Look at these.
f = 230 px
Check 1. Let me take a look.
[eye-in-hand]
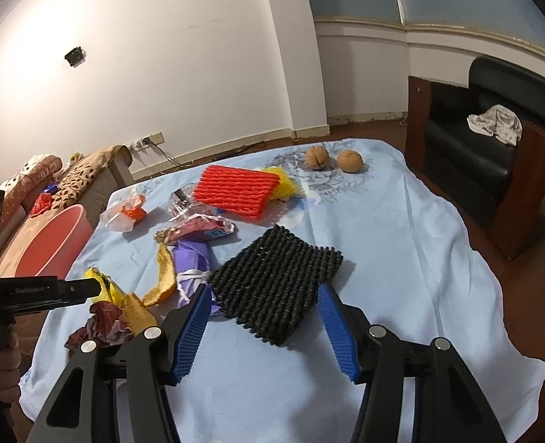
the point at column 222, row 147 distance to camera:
173.4 centimeters.
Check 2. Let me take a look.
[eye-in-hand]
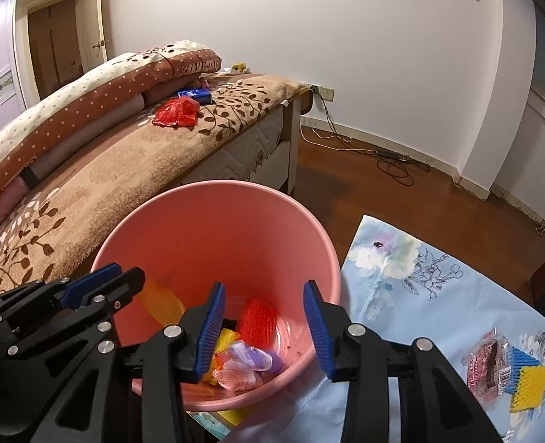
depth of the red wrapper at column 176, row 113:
40.7 centimeters.
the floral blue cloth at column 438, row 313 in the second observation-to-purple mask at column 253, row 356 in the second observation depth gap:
9.9 centimeters.
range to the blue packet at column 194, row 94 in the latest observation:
46.8 centimeters.
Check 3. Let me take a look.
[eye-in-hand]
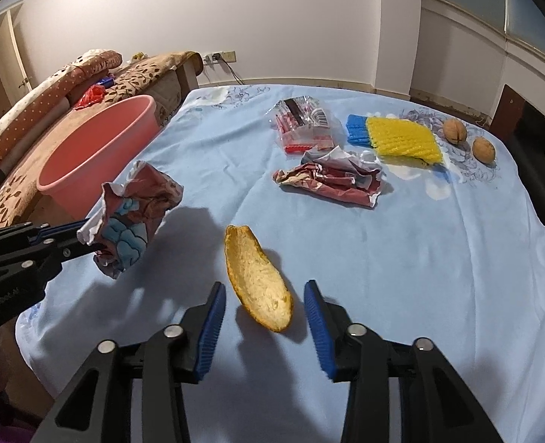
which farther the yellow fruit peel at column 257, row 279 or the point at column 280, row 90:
The point at column 280, row 90.
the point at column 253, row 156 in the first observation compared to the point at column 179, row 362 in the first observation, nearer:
The point at column 179, row 362 in the first observation.
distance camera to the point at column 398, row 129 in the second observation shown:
130.6 centimeters.
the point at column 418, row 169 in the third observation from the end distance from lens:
114.1 centimeters.
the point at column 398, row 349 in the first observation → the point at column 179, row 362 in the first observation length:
7.5 centimeters.
